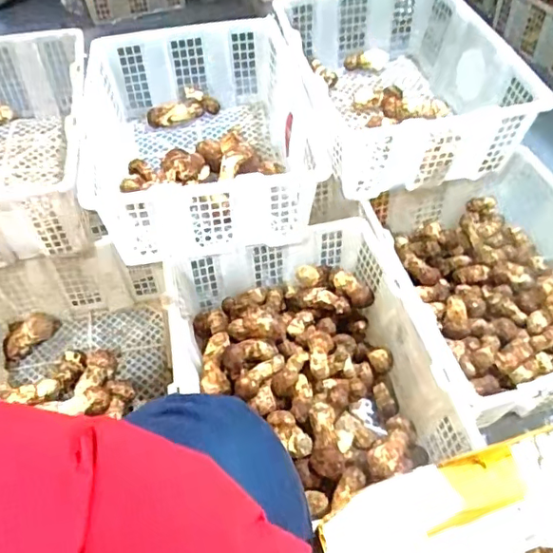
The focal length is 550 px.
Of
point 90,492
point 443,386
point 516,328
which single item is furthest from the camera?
point 516,328

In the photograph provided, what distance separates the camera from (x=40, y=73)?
41.41 inches

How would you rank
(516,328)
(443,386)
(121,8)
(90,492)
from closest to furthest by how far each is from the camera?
(90,492) → (443,386) → (516,328) → (121,8)

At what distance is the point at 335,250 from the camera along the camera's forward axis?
961 millimetres

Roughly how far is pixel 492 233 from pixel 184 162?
0.595 metres

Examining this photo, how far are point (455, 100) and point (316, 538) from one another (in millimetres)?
980

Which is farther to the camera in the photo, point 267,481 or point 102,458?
point 267,481

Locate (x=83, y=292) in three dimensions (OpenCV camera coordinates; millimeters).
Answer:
(-349, 28, 976)

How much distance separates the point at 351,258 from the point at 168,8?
123.6cm

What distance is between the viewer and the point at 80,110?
2.977 ft

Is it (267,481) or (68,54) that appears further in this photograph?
(68,54)

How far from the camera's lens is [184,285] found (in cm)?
95.2

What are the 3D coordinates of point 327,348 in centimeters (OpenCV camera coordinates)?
(7.8, 11.1, 85.6)

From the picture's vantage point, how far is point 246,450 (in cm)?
34.6

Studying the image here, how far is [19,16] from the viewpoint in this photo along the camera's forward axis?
180.7cm

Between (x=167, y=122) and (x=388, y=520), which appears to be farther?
(x=167, y=122)

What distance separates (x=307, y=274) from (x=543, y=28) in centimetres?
107.2

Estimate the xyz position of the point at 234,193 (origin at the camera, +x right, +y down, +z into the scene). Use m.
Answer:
(-0.060, -0.118, 0.777)

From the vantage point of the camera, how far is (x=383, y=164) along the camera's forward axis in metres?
0.894

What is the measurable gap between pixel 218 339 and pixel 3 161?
1.788 feet

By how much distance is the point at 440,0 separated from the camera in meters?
1.140

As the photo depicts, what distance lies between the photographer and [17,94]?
42.45 inches

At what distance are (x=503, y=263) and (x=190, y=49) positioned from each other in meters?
0.713
